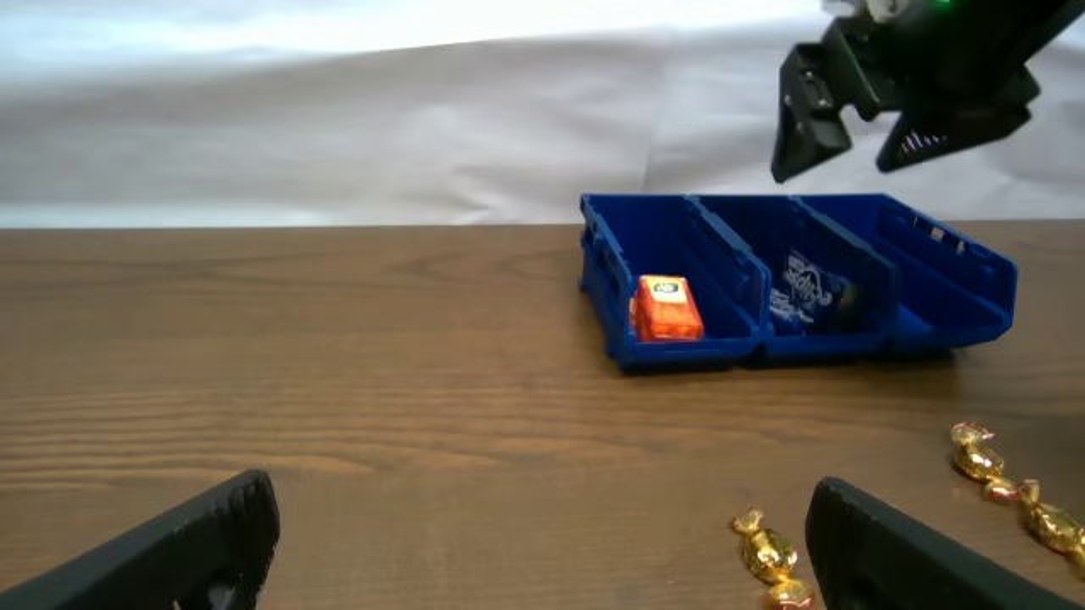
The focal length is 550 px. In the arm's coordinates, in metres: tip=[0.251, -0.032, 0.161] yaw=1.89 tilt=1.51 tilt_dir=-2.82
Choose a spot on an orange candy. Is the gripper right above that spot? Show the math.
Orange candy: pixel (665, 314)
Spot straight below the gripper: below the picture
Offset right in the picture ~ 0.082 m
Offset up in the picture ~ 0.275 m
Picture right, in the arm's axes = (cos(yaw), sin(yaw)) = (cos(1.89), sin(1.89)) = (-0.314, 0.949)
Picture up, in the arm's axes = (-sin(yaw), cos(yaw)) = (-0.949, -0.314)
Move = offset right * picture right + offset up * picture up = 0.082 * (-0.314, 0.949) + 0.275 * (-0.949, -0.314) = (-0.287, -0.009) m
Goal = tip + move = (0.251, -0.032) + (-0.287, -0.009) = (-0.036, -0.041) m
Length of the move = sqrt((-0.287)**2 + (-0.009)**2) = 0.287 m
Lined up (within 0.02 m)? 0.287 >= 0.02, so no
